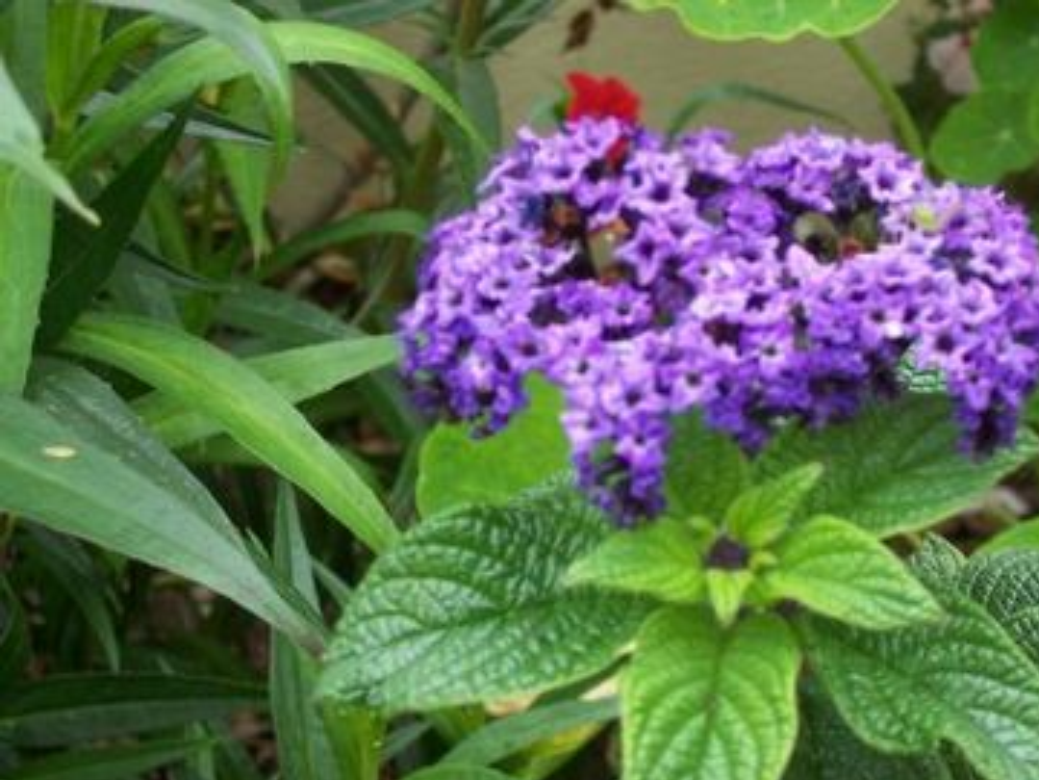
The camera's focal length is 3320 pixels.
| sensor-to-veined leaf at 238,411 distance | 0.580 meters |
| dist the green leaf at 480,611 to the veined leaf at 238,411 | 0.116 meters |
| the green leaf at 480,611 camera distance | 0.479 meters |
